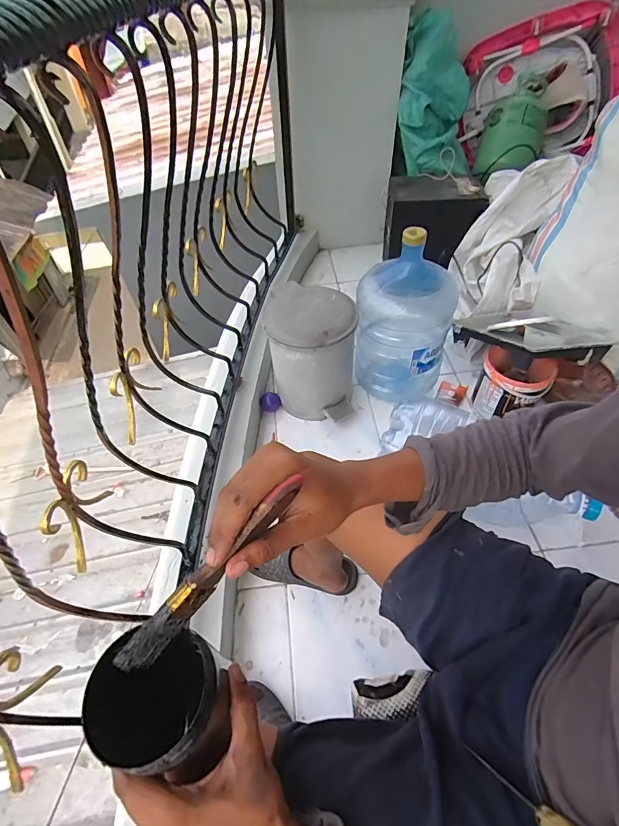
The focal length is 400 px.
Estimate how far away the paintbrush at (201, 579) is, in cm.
28.1
